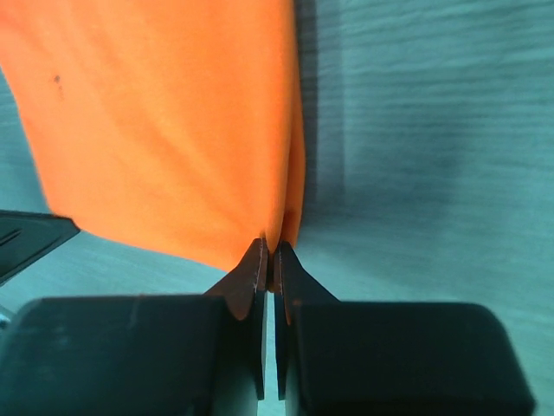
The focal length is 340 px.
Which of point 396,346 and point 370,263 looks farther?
point 370,263

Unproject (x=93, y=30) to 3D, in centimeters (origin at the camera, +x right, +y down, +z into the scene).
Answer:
(-9.2, -8.8, 16.8)

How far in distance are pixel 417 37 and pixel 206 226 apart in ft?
0.394

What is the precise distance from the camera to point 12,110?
0.845ft

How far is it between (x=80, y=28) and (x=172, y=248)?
124 mm

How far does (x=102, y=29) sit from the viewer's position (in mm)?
165

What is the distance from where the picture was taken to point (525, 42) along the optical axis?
93mm

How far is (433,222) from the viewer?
12.3cm

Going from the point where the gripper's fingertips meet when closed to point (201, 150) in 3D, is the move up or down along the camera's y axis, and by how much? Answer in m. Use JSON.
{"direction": "up", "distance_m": 0.044}

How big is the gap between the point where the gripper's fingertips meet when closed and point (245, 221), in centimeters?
1.7

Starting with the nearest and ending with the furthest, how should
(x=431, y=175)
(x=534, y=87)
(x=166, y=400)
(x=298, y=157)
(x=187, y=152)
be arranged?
(x=166, y=400), (x=534, y=87), (x=431, y=175), (x=298, y=157), (x=187, y=152)

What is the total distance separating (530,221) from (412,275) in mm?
45

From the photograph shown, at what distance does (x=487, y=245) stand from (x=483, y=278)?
0.013 meters

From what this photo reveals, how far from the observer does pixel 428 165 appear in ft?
0.385

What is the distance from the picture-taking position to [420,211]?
0.124 metres

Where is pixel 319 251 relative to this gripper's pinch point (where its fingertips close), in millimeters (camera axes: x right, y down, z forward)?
(22, 2, 5)

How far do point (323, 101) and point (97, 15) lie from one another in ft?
0.404

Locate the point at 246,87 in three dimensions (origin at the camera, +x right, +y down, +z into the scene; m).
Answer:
(-0.012, -0.046, 0.130)

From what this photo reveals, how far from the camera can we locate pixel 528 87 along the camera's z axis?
0.314 feet

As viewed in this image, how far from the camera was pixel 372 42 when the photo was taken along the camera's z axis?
0.369ft

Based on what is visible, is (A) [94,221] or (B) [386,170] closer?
(B) [386,170]

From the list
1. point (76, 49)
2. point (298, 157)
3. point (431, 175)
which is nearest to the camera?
point (431, 175)

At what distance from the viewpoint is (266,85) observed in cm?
12.5

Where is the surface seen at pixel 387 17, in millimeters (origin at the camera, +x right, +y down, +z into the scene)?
(35, -61, 108)

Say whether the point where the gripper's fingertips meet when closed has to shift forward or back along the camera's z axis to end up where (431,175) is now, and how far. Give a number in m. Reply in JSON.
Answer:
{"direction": "back", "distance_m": 0.032}

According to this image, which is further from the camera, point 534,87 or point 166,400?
point 534,87

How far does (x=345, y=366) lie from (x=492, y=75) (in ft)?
0.340
